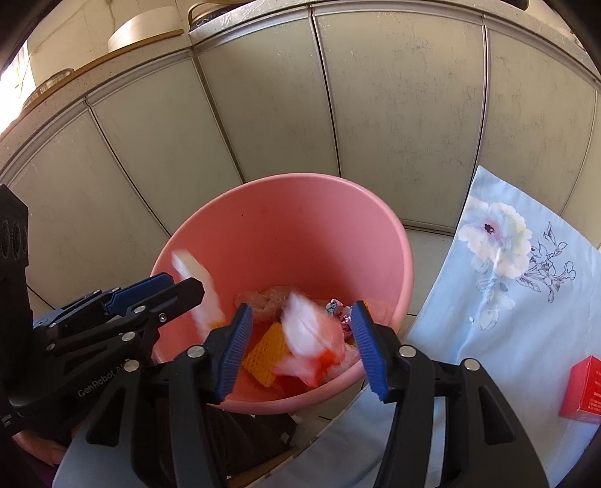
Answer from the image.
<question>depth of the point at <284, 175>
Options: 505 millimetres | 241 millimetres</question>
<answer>241 millimetres</answer>
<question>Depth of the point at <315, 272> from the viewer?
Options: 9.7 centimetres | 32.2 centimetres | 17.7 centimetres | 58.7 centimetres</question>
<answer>32.2 centimetres</answer>
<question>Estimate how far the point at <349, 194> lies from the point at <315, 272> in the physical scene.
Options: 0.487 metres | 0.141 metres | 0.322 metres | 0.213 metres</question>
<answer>0.141 metres</answer>
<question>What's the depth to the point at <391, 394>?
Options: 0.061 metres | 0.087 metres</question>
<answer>0.061 metres</answer>
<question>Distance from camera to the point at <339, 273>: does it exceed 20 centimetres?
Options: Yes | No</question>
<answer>Yes</answer>
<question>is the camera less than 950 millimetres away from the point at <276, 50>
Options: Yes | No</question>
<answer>Yes</answer>
